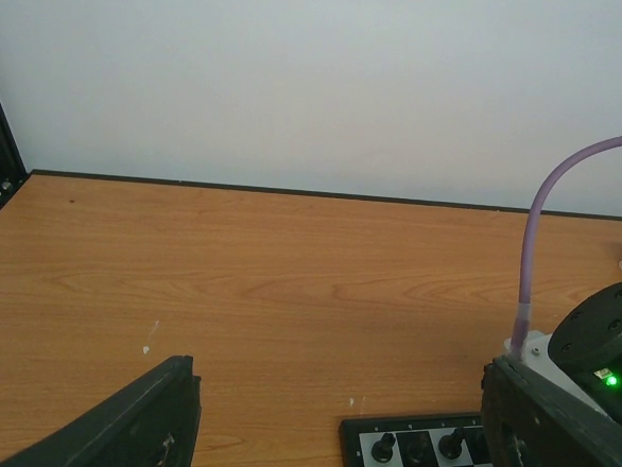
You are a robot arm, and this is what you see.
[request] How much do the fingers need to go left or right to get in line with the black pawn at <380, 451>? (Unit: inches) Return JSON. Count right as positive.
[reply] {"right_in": 1.3}
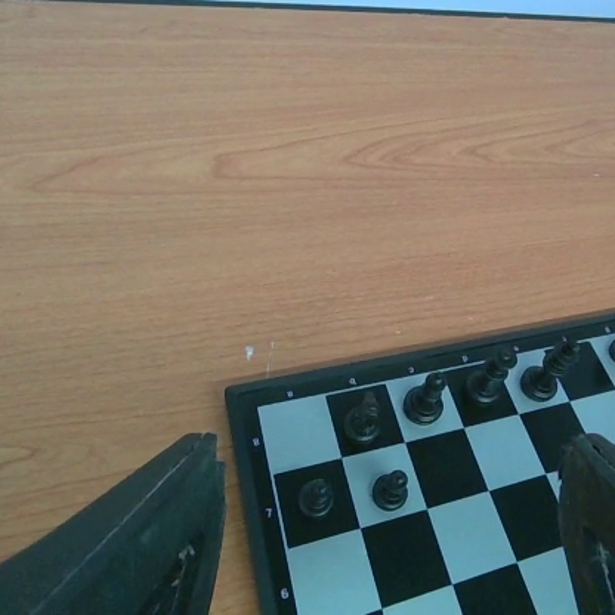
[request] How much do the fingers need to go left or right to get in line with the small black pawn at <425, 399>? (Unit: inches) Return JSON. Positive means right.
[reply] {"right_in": 0.6}
